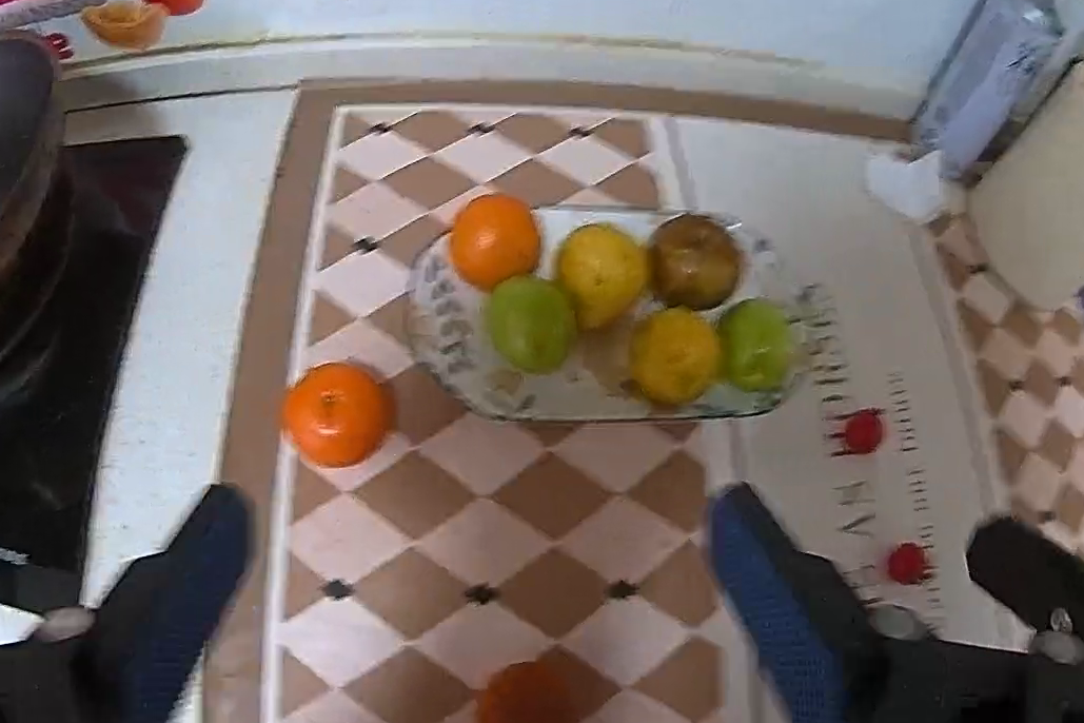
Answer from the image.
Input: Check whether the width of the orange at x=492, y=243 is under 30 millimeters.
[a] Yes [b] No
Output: [b] No
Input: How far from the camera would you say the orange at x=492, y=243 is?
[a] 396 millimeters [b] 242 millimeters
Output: [a] 396 millimeters
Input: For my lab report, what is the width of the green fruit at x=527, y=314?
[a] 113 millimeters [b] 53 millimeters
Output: [b] 53 millimeters
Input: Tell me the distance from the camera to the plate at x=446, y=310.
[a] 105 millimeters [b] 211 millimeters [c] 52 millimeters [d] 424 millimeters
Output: [d] 424 millimeters
